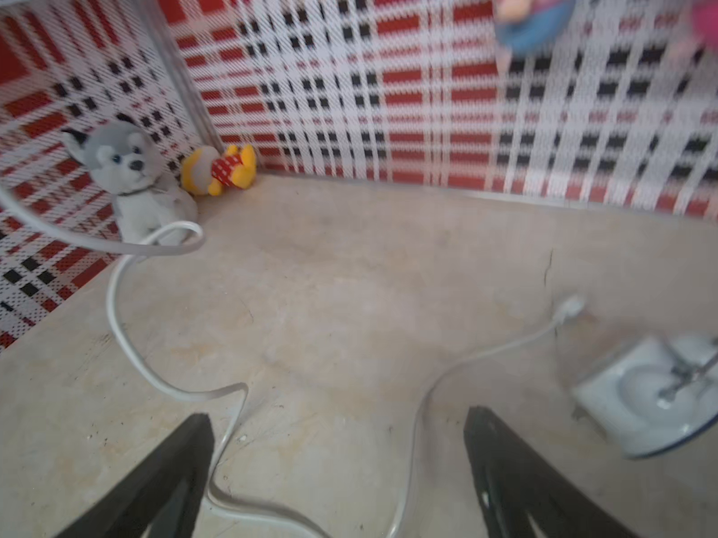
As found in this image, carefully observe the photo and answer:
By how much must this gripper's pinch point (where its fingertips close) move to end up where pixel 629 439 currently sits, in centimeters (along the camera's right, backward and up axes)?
(20.3, -14.2, -6.7)

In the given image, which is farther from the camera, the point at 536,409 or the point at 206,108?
the point at 206,108

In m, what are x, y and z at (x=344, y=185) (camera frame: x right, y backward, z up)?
(-0.033, -0.635, 0.165)

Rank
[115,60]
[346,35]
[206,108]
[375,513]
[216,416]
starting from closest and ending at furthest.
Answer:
[375,513] < [216,416] < [346,35] < [115,60] < [206,108]

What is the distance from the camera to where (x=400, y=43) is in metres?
0.48

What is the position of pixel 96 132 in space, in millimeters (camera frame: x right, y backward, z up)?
(-433, -459, 209)

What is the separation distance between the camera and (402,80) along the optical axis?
0.52 metres

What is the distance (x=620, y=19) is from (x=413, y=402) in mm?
480

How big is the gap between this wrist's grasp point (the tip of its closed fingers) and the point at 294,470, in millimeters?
242

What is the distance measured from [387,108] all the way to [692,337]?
501 mm

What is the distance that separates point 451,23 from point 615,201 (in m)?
0.36

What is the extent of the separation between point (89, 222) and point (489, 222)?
0.78 meters

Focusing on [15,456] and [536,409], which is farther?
[15,456]

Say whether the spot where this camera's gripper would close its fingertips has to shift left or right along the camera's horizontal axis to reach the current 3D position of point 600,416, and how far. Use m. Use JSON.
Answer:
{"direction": "right", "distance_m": 0.197}

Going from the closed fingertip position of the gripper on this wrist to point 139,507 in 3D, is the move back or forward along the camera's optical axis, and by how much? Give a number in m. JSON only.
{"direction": "back", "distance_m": 0.031}

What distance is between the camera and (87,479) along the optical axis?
30.9cm

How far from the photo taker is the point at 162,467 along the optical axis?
0.07 m

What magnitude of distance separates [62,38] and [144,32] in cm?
15.8

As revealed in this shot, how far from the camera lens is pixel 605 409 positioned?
0.809 ft

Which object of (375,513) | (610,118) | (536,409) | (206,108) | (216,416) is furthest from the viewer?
(206,108)

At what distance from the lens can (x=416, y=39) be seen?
1.545 feet

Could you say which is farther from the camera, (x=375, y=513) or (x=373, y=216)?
(x=373, y=216)

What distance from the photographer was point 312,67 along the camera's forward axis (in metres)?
0.57

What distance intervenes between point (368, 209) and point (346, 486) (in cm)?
40.7

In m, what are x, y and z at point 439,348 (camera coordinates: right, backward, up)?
(0.091, -0.355, -0.085)

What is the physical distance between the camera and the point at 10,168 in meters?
0.48

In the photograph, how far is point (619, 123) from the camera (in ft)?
1.46
